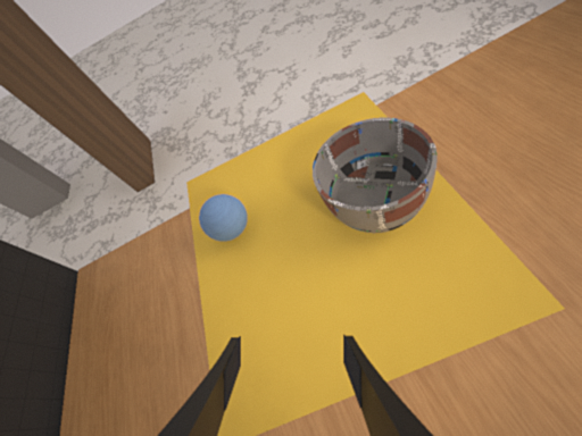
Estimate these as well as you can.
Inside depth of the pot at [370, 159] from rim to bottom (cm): 6.9 cm
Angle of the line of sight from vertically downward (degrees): 37°
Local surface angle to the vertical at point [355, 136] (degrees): 2°
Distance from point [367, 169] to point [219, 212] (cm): 21.4 cm
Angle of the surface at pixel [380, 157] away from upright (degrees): 19°
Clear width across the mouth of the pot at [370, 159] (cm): 12.8 cm
